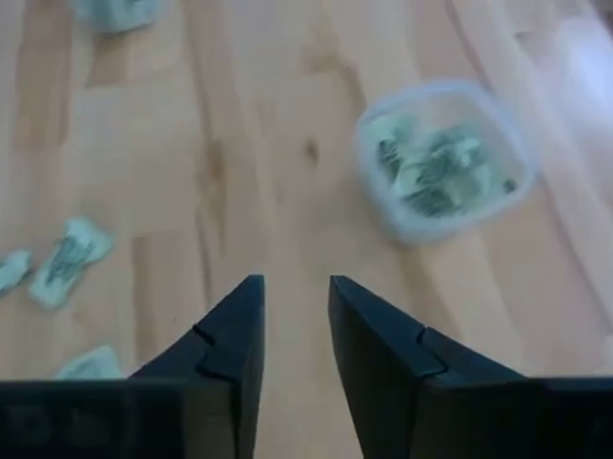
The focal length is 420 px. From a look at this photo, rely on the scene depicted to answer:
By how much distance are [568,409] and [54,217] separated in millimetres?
292

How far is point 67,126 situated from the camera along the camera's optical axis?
0.286 metres

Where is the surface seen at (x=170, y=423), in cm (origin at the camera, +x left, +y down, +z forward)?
(1.1, 1.6, 3.3)

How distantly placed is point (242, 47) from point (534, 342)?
285mm

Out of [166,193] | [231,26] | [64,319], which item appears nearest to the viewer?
[64,319]

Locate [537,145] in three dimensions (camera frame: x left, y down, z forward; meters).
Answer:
(-0.159, -0.058, 0.304)

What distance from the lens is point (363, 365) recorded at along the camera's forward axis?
0.276ft

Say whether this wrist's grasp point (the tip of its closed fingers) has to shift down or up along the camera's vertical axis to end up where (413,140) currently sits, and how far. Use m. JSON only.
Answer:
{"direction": "up", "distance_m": 0.069}

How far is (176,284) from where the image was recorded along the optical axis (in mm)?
249

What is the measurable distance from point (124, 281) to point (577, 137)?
12.68 inches

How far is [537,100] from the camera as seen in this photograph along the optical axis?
0.320m

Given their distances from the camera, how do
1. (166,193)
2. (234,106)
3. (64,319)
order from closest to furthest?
1. (64,319)
2. (166,193)
3. (234,106)

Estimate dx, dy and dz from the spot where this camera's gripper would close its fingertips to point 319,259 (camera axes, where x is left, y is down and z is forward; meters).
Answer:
(-0.008, 0.001, 0.152)

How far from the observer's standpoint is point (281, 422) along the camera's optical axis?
22.5 cm

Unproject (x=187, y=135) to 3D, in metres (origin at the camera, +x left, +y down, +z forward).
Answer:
(0.086, -0.067, 0.290)

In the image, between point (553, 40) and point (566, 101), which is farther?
point (553, 40)

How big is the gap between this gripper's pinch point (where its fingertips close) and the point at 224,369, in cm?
5.0

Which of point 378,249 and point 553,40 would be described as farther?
point 553,40

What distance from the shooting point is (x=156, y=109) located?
0.974ft

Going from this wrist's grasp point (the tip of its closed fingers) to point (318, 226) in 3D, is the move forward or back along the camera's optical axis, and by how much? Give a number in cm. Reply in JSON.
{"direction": "forward", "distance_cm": 16.1}

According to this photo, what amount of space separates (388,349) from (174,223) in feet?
0.712

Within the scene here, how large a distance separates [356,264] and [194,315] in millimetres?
103

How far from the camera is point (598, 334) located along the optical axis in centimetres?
25.6

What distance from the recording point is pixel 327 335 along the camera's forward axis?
244mm

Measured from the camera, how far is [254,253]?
260mm

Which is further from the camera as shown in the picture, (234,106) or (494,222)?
(234,106)

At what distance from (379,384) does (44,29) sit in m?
0.386
